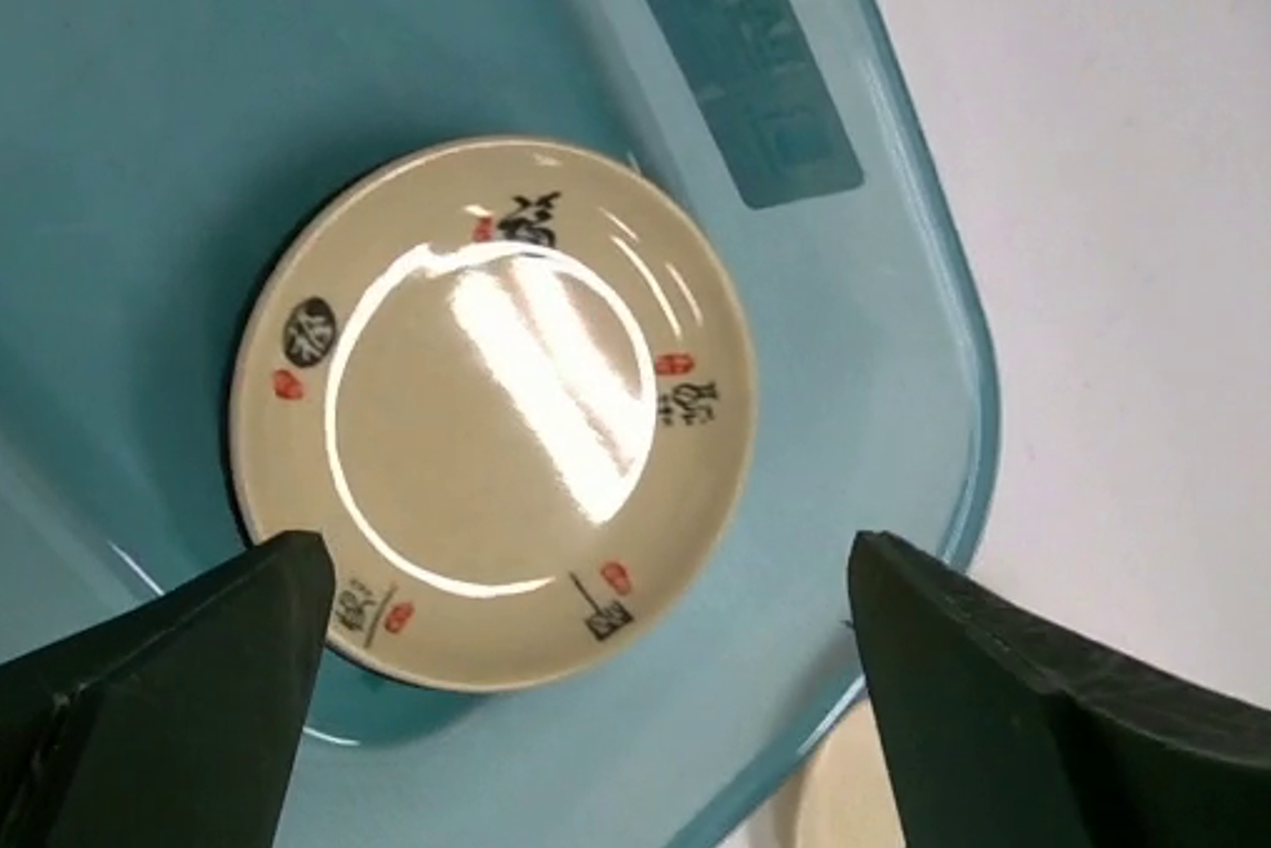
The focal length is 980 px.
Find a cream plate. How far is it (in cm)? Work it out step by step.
Position in the image: (496, 373)
Endpoints: (492, 138), (492, 689)
Size in the image = 689 − 138 = 551 px
Actual size ≈ 14.9 cm
Depth = focal length × actual size / size in the image = 980 × 14.9 / 551 = 26.5 cm
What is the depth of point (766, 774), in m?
0.27
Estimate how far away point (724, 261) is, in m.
0.31
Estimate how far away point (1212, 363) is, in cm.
47.8
